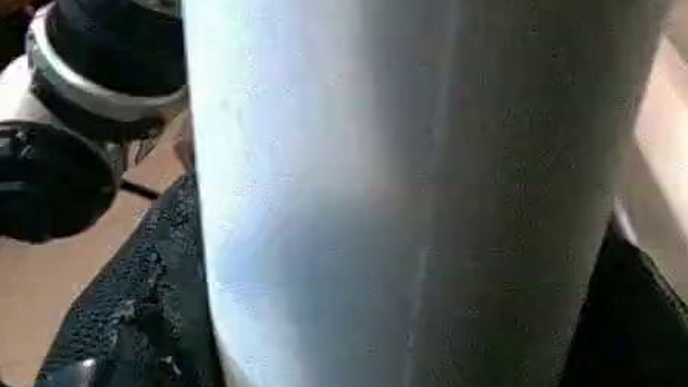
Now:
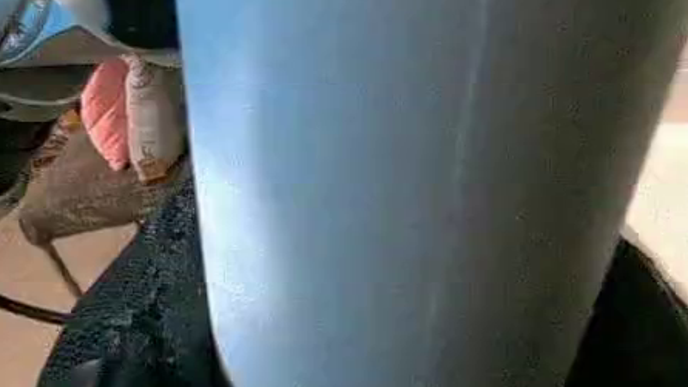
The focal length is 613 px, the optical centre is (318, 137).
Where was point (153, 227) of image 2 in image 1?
on the gripper
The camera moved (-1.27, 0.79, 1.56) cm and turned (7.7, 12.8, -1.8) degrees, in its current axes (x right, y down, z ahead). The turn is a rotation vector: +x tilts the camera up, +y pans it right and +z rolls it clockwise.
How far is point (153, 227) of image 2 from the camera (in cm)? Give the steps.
In image 1: it moves with the camera, so can't triangulate
Depth ≈ 8.0 cm
